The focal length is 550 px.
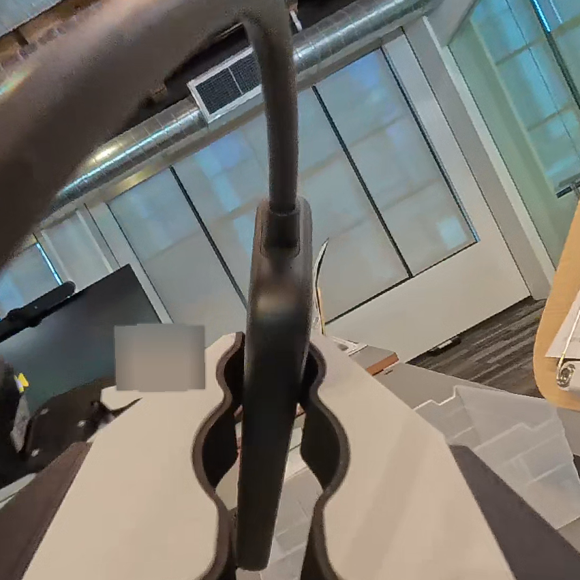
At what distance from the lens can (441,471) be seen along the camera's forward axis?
0.09m

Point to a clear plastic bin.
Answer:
[504, 438]

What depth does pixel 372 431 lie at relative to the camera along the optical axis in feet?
0.31

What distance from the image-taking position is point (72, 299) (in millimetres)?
3860

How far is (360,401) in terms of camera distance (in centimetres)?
10.4
